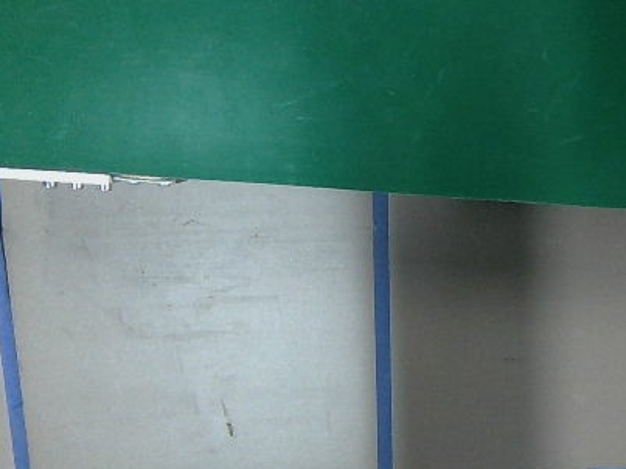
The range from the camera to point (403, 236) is 45.5 centimetres.
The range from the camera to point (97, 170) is 38.5 centimetres.
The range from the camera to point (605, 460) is 47.1 centimetres.
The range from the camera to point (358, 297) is 46.4 centimetres.
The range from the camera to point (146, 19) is 37.5 centimetres.
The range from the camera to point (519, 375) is 46.5 centimetres.
